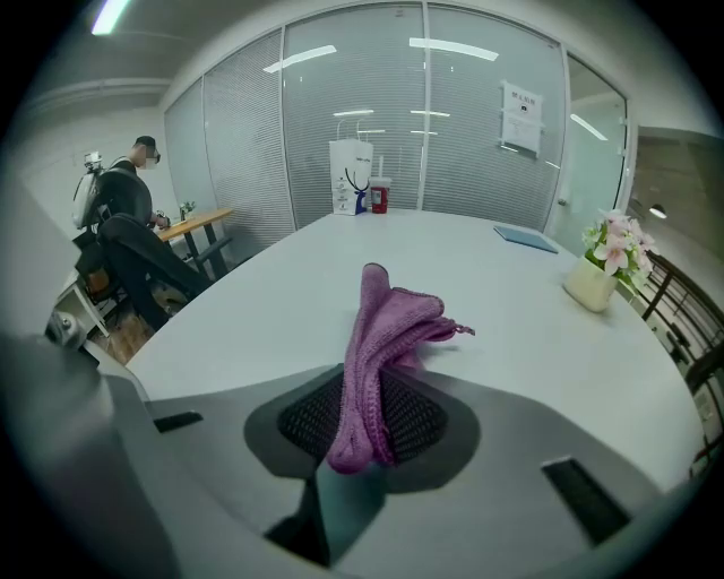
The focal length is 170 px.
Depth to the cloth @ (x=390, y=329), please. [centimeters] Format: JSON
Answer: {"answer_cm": 10.3}
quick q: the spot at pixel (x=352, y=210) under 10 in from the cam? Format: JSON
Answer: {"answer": false}
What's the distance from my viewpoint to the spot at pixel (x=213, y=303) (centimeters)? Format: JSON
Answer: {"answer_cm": 20.8}
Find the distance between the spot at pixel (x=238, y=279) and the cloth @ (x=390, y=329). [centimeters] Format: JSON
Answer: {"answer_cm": 28.9}
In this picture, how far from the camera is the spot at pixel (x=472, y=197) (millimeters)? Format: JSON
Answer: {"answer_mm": 1107}
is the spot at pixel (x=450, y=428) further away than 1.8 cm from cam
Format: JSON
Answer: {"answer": true}
